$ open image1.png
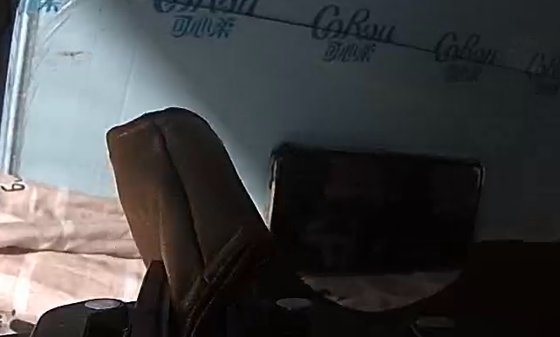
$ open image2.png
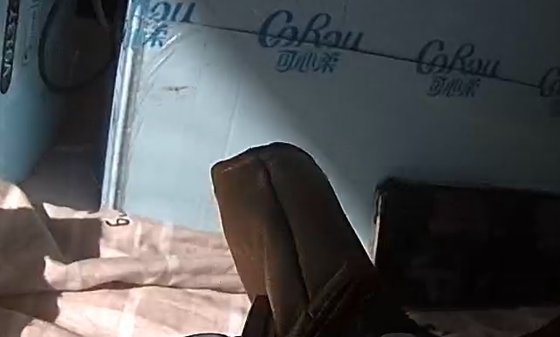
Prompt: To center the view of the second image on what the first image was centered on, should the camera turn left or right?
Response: right

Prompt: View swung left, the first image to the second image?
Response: yes

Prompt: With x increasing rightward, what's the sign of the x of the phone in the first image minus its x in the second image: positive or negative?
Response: negative

